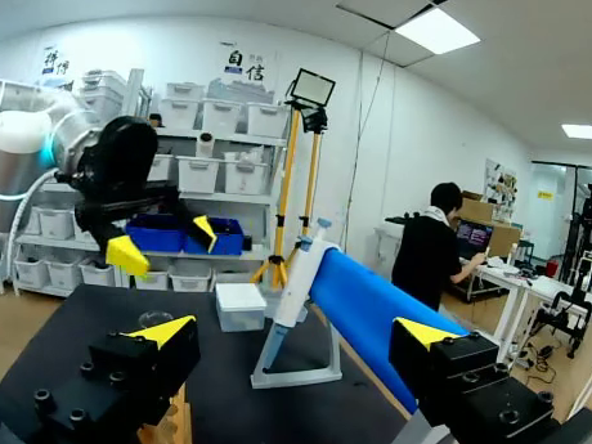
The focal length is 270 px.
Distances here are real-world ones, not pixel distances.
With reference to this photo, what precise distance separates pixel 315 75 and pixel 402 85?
1683 mm

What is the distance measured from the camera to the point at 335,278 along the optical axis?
295mm

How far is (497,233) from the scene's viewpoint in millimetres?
2487

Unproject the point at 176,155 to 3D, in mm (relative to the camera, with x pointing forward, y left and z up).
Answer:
(2026, 972, 550)

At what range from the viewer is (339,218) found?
8.814ft

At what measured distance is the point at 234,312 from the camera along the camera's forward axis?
55.9cm

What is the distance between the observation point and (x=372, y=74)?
254.5 centimetres

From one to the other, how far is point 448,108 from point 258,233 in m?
2.889

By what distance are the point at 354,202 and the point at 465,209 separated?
4.922 ft

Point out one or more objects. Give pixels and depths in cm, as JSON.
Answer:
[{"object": "pipette", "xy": [288, 301], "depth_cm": 32.8}, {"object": "white box", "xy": [241, 304], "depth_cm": 57.6}]

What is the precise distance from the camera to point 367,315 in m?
0.223

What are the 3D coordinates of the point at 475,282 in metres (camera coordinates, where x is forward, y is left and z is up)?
(2.692, -2.159, -0.719)

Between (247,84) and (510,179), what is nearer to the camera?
(247,84)

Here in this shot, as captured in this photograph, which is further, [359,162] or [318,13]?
[359,162]

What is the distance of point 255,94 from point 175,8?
3.994 ft

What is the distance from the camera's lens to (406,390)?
151mm

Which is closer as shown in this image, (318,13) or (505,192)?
(318,13)

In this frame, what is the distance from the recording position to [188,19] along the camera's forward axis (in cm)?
188.7
